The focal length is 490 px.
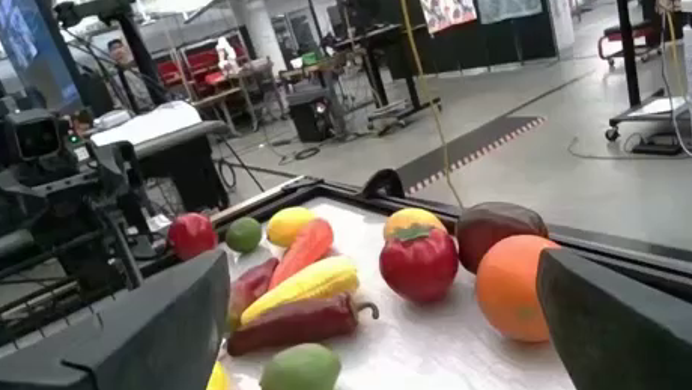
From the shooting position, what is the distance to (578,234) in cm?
207.3

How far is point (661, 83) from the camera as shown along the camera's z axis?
333.7 centimetres

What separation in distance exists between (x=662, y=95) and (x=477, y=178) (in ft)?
4.10

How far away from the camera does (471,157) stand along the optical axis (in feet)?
11.07

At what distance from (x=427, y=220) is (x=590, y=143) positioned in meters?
2.89

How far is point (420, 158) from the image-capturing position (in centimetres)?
367.4

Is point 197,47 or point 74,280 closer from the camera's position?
point 74,280

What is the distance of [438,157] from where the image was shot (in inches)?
140.95

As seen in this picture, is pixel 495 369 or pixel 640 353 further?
pixel 495 369

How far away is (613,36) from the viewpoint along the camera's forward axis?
4231mm

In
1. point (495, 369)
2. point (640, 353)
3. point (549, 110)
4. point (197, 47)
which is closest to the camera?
point (640, 353)

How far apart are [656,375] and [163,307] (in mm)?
76

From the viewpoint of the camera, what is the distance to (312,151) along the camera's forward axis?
503.6 cm

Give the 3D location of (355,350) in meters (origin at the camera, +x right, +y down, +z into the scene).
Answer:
(0.008, 0.128, 0.405)

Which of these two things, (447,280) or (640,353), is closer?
(640,353)

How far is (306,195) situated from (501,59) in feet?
18.33

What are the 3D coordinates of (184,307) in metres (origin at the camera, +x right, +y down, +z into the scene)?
(-0.028, 0.019, 0.083)

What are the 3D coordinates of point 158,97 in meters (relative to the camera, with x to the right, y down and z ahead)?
(-0.561, -0.293, 1.442)

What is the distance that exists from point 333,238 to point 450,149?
3.14 m

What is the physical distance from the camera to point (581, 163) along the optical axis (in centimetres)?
274.3

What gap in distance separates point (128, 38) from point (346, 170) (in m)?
2.69

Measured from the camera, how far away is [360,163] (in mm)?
4053

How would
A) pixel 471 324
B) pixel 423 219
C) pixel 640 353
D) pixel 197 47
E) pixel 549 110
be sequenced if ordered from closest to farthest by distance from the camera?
1. pixel 640 353
2. pixel 471 324
3. pixel 423 219
4. pixel 549 110
5. pixel 197 47
